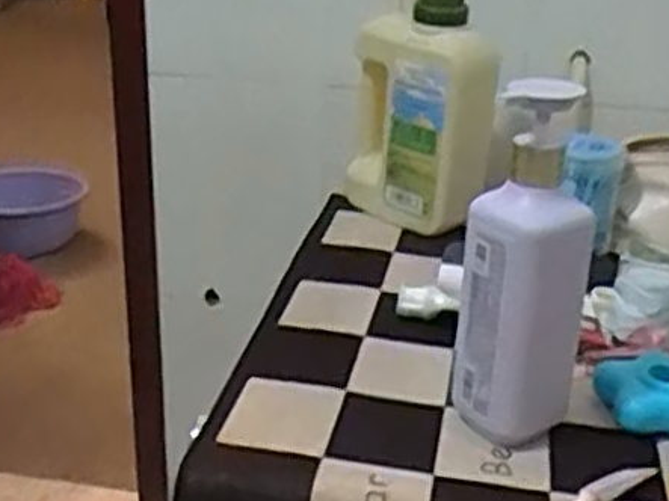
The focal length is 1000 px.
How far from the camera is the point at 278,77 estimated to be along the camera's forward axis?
127.1 centimetres

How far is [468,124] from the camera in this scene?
101.8 cm

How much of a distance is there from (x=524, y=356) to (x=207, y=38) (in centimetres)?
68.1

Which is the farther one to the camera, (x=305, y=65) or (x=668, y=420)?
(x=305, y=65)

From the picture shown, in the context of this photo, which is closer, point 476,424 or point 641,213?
point 476,424

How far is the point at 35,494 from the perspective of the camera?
6.181 ft

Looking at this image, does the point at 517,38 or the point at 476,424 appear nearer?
the point at 476,424

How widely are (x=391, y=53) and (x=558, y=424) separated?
0.46m

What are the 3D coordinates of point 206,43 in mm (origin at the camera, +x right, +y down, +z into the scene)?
(-157, -254, 1229)

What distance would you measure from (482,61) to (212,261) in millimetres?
540

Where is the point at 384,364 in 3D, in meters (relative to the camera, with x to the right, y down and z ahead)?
(0.042, 0.097, 0.857)

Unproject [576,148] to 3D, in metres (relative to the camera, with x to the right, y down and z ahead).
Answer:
(0.239, -0.101, 1.001)

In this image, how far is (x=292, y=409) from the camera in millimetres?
750

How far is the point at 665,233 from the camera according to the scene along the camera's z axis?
3.358 feet

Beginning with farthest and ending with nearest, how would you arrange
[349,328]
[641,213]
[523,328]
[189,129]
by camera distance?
[189,129]
[641,213]
[349,328]
[523,328]

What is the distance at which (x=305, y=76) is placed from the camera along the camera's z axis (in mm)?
1281

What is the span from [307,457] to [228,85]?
663mm

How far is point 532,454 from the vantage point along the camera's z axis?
0.73 meters

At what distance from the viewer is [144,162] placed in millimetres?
1329

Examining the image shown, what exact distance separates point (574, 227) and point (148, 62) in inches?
28.64

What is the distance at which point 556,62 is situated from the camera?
3.851 ft

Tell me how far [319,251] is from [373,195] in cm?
12.0

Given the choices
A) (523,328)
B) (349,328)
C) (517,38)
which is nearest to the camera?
(523,328)
